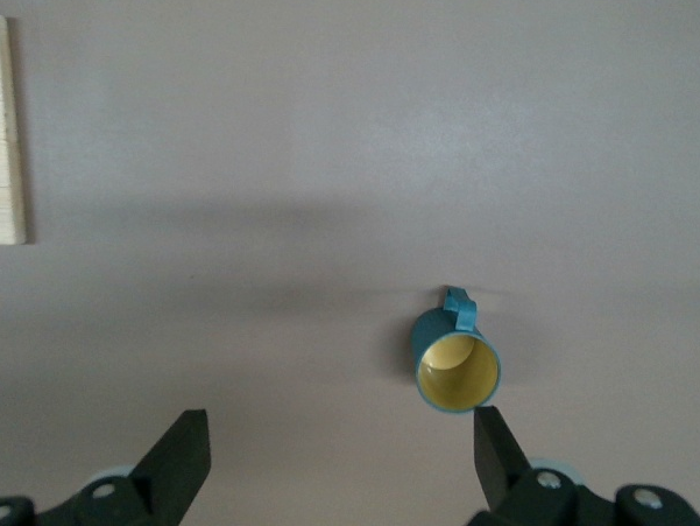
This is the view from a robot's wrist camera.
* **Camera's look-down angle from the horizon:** 78°
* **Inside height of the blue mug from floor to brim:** 82 mm
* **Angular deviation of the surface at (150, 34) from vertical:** 90°
